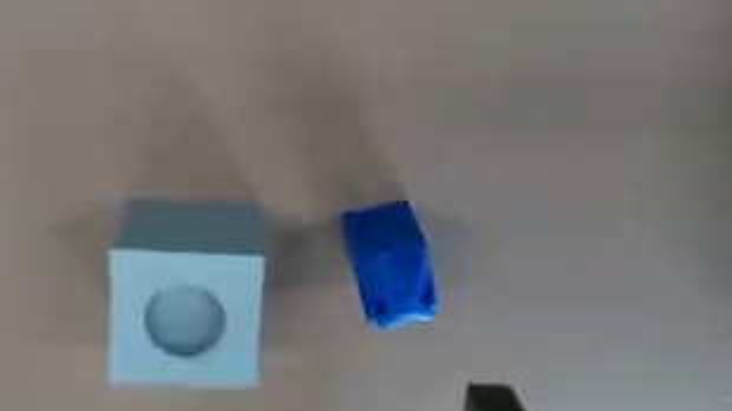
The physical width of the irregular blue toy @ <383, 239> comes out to 4.6 centimetres.
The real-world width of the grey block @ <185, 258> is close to 8.9 centimetres.
